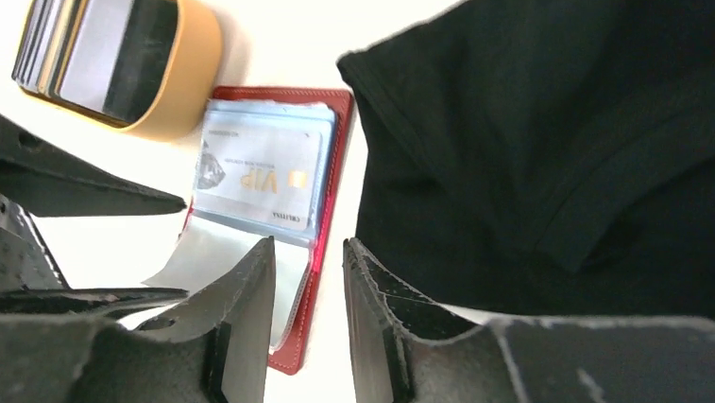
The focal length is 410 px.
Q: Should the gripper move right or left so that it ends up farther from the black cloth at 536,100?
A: left
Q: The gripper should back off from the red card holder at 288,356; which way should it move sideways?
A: right
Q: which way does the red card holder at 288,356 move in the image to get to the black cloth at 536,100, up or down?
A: up
